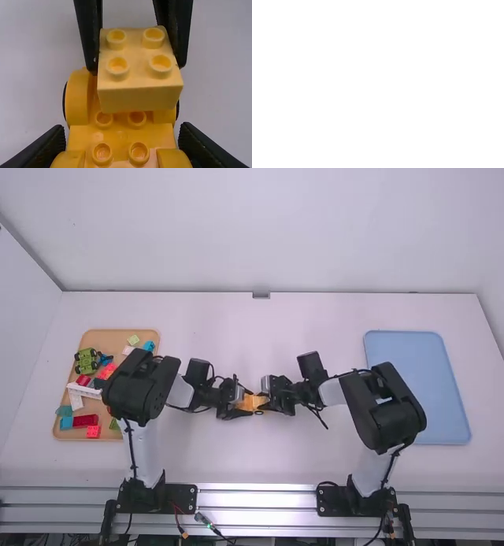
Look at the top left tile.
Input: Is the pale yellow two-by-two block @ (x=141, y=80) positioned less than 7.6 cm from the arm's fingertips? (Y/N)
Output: Y
